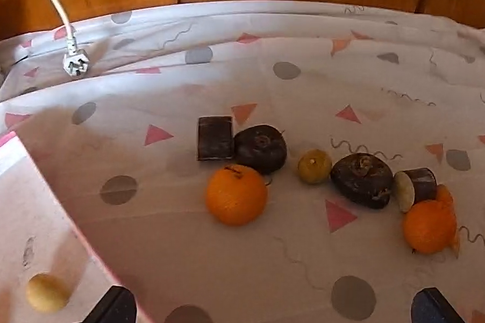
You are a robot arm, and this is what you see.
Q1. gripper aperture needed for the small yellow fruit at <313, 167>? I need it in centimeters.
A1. 2.5

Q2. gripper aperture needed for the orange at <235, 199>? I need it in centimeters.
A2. 3.9

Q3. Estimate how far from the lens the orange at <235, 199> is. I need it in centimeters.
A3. 20.4

